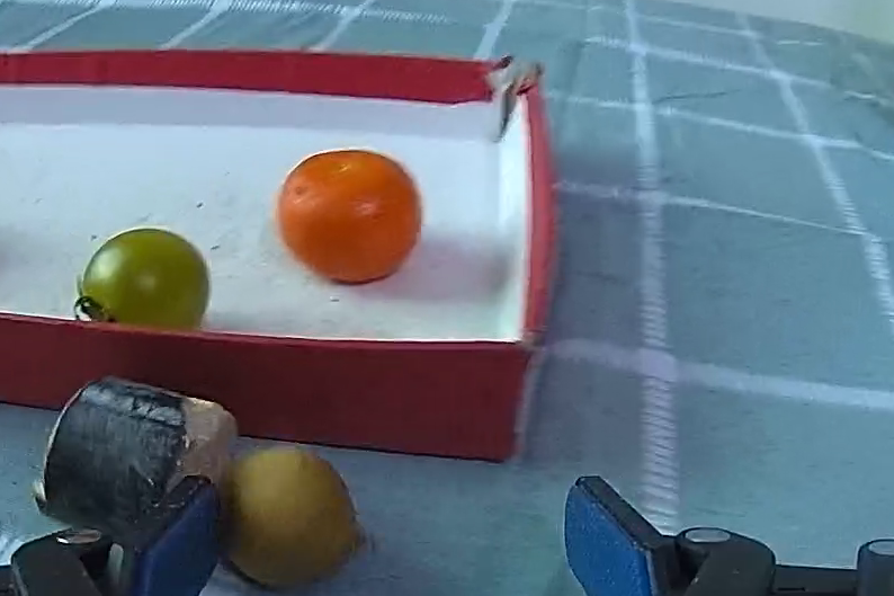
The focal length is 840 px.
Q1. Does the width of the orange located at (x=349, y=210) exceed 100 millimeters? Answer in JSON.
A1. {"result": false}

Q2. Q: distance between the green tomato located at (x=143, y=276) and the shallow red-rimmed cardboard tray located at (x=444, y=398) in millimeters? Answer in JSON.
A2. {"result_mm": 84}

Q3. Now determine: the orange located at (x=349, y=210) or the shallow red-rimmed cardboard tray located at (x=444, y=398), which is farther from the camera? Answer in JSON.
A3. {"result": "orange"}

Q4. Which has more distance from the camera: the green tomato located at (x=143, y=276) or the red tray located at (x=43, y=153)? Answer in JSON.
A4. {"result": "red tray"}

